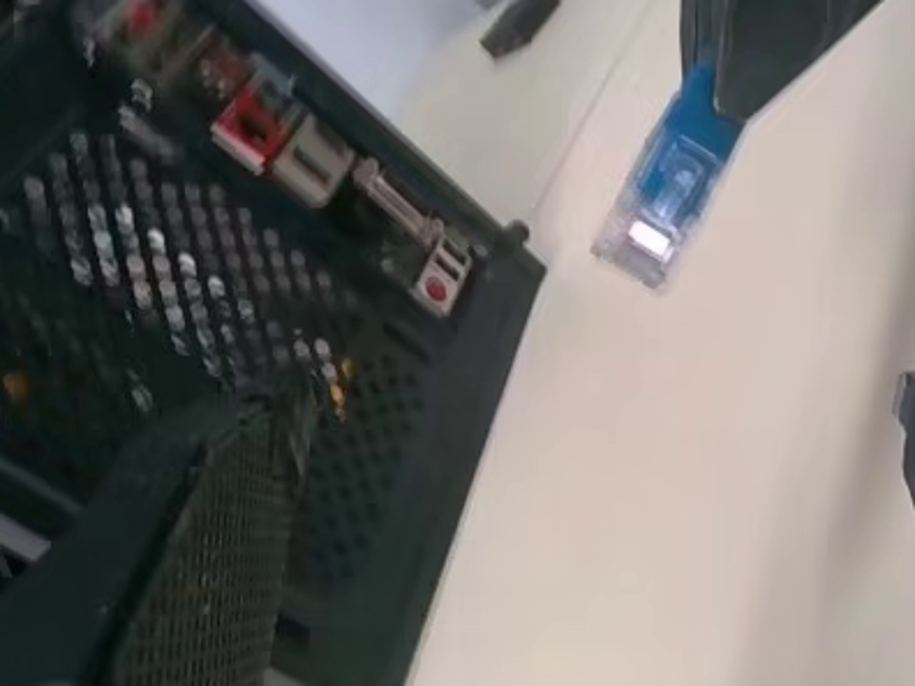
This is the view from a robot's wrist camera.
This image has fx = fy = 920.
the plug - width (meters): 0.011
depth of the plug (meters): 0.130
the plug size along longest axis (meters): 0.026
